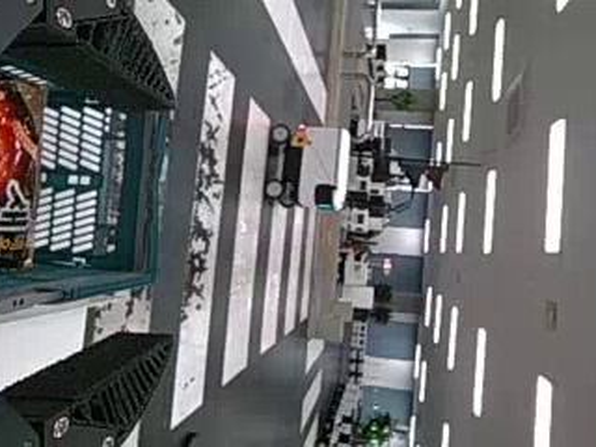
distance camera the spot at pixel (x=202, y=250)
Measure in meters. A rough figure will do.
2.59 m from the camera.
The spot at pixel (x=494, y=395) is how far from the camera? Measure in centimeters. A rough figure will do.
The camera is 502 cm from the spot at pixel (x=494, y=395).
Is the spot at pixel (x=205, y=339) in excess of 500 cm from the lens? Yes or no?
no
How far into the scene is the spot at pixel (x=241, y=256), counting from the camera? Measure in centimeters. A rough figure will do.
The spot at pixel (x=241, y=256) sits about 326 cm away.
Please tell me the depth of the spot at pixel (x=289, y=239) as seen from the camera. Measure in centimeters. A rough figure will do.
Roughly 476 cm from the viewpoint.
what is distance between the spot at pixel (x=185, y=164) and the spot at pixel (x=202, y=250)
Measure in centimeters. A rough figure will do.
About 58 cm apart.
